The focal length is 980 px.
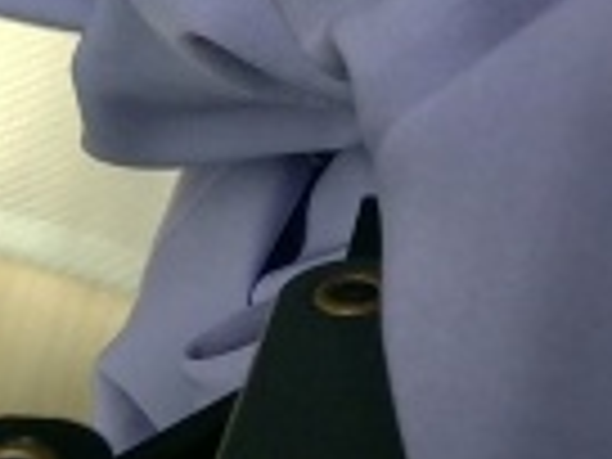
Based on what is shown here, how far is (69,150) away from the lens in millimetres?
329

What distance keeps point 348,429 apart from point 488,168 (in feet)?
0.075

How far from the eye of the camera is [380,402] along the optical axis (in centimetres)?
7.3

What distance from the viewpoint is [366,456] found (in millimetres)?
67

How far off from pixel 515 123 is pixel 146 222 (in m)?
0.255

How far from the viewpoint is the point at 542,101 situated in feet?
0.251

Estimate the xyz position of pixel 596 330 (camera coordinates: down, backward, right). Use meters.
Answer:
(0.007, -0.068, 0.021)

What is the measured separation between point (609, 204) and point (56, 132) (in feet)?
0.915

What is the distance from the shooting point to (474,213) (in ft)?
0.250

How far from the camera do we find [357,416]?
72 millimetres

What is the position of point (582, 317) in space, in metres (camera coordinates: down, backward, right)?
(0.006, -0.069, 0.020)

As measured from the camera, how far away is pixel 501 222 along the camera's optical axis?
75mm

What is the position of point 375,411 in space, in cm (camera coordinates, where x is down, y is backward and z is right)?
(1.3, -7.2, 0.5)

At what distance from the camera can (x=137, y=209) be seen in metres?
0.324

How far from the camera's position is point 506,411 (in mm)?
67
